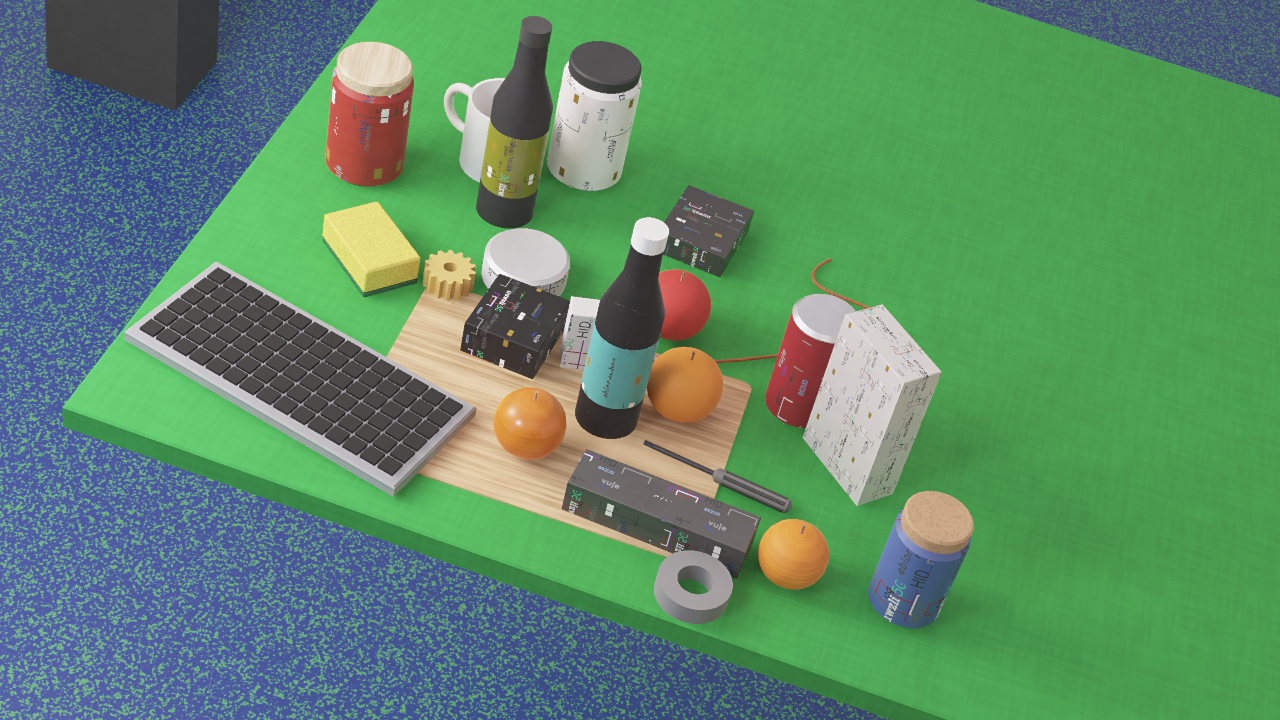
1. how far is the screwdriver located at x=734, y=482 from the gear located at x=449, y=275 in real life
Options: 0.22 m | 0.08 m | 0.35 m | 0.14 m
0.35 m
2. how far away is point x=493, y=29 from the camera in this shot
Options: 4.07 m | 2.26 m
2.26 m
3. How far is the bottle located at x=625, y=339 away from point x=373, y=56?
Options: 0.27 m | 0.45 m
0.45 m
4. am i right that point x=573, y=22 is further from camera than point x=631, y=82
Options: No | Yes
Yes
